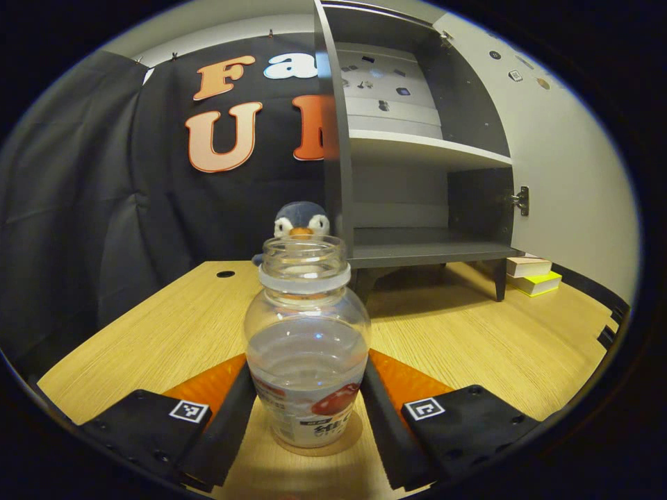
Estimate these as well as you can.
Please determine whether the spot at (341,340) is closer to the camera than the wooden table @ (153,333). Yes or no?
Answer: yes
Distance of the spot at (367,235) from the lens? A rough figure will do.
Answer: 48 cm
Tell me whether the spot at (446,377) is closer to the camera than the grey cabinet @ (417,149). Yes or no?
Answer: yes
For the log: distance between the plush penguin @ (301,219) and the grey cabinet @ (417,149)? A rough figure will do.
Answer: 24 cm
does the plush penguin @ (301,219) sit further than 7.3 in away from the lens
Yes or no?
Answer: yes
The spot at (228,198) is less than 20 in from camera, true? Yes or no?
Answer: no
